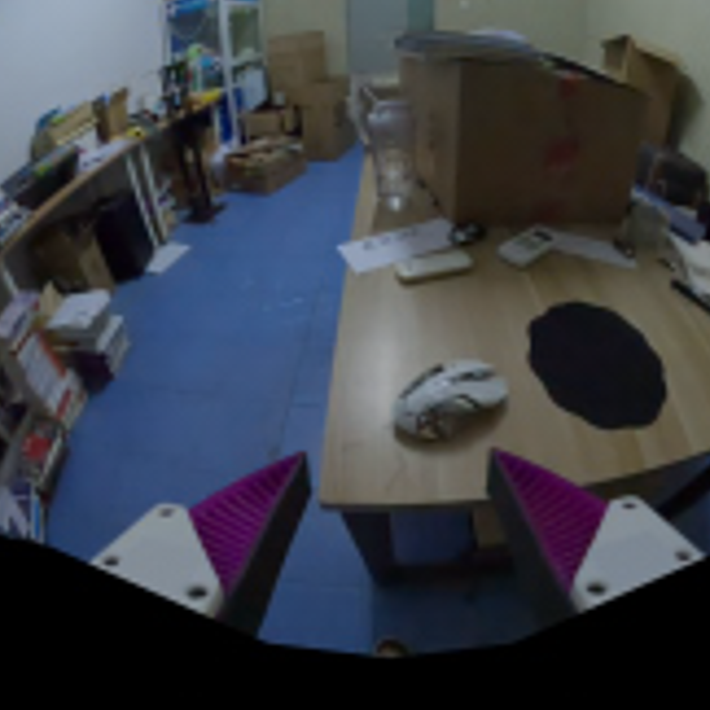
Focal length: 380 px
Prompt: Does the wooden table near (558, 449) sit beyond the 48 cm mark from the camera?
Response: no

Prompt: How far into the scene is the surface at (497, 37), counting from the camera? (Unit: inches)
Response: around 17.6 in

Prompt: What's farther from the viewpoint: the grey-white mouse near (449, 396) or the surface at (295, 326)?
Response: the surface at (295, 326)

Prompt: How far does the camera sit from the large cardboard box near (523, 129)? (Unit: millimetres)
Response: around 510 mm

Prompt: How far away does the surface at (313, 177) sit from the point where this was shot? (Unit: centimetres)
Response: around 276.4 cm

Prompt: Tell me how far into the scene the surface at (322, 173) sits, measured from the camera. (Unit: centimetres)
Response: around 282.3 cm

